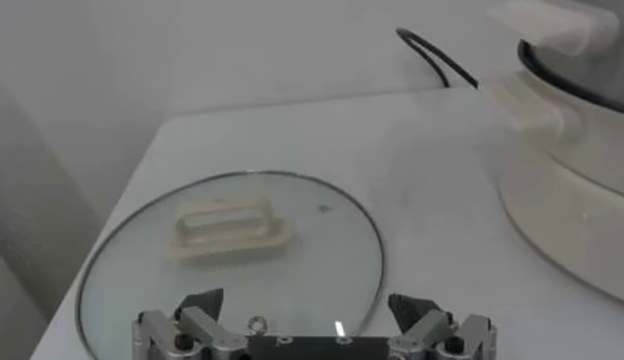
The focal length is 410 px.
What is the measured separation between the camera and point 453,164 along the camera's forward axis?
496mm

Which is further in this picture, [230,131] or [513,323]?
[230,131]

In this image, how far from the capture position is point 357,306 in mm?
328

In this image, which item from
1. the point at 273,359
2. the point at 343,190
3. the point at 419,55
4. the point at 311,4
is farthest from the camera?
the point at 419,55

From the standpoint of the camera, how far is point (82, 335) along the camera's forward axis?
0.314 meters

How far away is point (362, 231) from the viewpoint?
0.402 meters

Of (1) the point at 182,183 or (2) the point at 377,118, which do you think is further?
(2) the point at 377,118

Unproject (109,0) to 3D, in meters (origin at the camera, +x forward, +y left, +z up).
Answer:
(0.560, 0.281, 0.247)

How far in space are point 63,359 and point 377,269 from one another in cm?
26.8

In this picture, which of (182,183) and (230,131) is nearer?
(182,183)

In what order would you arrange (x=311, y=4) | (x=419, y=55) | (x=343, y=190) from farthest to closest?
(x=419, y=55) > (x=311, y=4) > (x=343, y=190)

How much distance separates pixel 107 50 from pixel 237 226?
40.7cm

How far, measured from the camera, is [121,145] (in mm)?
682

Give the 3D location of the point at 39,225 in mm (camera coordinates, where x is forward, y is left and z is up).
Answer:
(762, 534, -88)

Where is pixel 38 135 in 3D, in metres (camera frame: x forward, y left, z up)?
(0.660, 0.460, 0.075)

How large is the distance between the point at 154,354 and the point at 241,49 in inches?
20.75

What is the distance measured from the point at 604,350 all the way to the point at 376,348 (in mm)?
232

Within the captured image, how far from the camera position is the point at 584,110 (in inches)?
11.34

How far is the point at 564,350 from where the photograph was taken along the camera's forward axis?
11.57 inches

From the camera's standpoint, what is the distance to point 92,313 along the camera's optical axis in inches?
13.10

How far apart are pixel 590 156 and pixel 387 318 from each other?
18.5 centimetres

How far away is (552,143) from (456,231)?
122mm

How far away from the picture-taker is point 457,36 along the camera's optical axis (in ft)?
2.071
